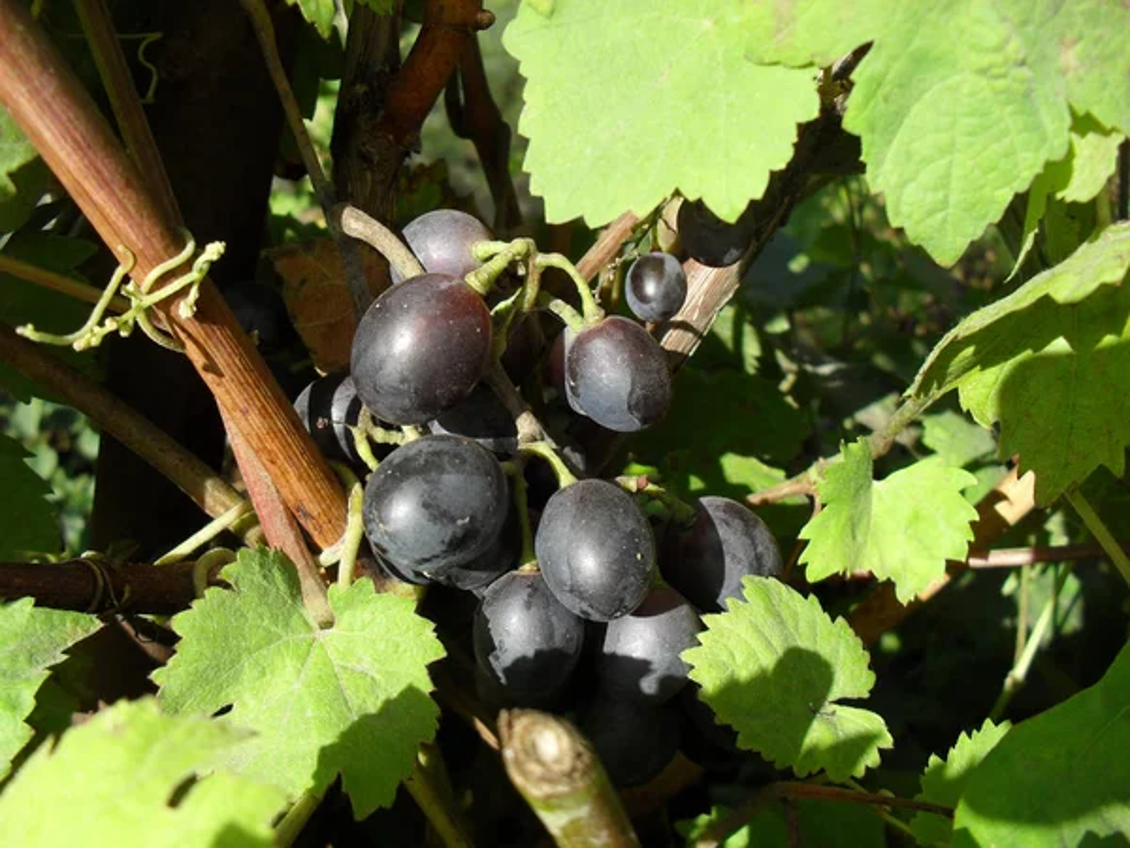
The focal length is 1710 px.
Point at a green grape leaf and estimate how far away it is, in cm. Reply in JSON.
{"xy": [307, 679], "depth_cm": 23.0}
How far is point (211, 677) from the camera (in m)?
0.229
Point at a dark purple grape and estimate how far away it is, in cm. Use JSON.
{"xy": [420, 349], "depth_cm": 22.2}
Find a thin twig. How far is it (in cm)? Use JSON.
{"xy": [281, 528], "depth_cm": 24.2}
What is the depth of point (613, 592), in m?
0.229
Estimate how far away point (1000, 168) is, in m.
0.223
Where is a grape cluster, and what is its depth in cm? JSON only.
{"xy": [522, 528], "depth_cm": 24.3}
